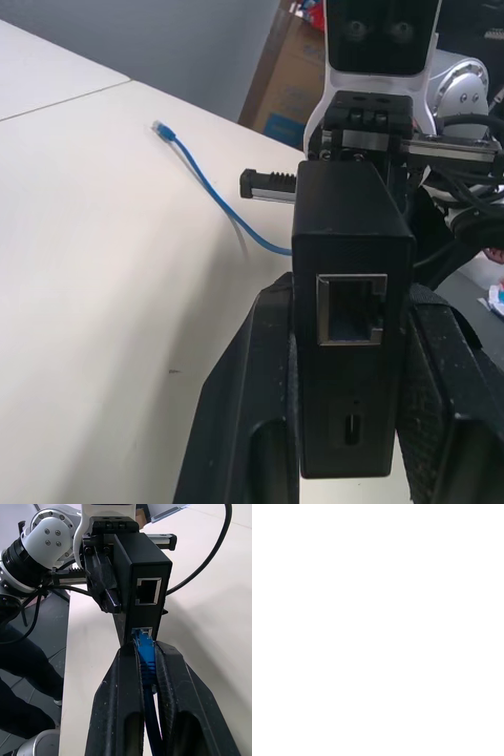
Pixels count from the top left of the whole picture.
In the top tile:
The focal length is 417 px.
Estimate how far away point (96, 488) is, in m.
0.17
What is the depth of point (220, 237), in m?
0.37
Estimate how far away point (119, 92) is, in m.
0.57
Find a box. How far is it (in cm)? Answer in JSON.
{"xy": [348, 315], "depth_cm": 7.3}
